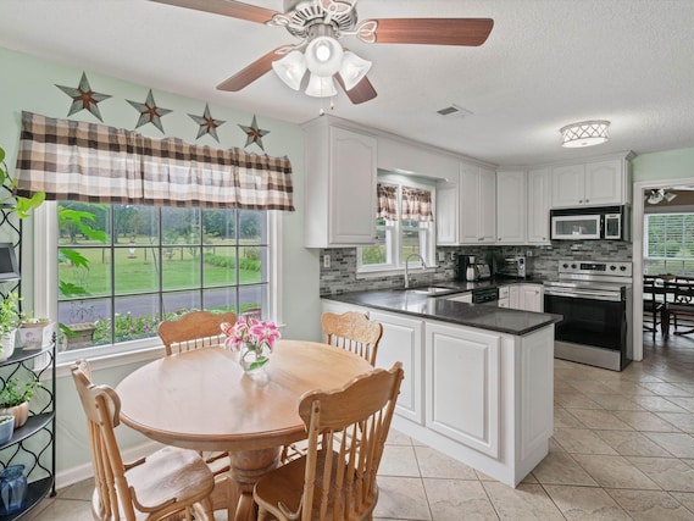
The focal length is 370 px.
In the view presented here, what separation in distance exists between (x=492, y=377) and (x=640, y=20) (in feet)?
6.22

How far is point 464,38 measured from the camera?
1.32m

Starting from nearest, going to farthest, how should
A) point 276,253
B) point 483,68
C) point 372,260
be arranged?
point 483,68 < point 276,253 < point 372,260

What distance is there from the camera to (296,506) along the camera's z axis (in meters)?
1.30

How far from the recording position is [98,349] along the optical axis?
224cm

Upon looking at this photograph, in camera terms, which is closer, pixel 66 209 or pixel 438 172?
pixel 66 209

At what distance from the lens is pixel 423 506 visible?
200cm

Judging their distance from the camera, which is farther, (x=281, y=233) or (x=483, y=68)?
(x=281, y=233)

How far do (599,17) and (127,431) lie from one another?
343cm

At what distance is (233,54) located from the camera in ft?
6.48

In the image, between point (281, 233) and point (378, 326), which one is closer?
point (378, 326)

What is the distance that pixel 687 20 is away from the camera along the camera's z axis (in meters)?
1.75

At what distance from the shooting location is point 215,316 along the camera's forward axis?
2374mm

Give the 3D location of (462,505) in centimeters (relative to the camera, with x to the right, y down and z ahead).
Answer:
(62, 131, 201)

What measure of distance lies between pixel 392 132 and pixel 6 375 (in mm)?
3270

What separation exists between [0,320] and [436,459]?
8.42 ft

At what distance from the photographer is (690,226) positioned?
6820mm

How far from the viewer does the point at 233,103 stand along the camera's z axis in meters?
2.65

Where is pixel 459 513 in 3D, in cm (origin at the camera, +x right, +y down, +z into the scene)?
(58, 132, 196)

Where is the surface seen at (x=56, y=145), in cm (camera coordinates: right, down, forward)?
(-163, -64, 199)

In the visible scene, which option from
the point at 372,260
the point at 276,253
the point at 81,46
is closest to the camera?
the point at 81,46

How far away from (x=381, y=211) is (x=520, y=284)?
2.10 m

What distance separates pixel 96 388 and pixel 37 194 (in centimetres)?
119
